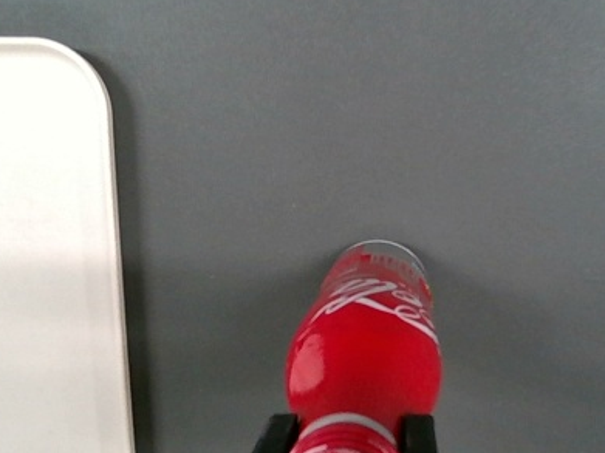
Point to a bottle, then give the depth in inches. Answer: 359,359, 7 inches
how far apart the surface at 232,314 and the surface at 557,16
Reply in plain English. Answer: 9 inches
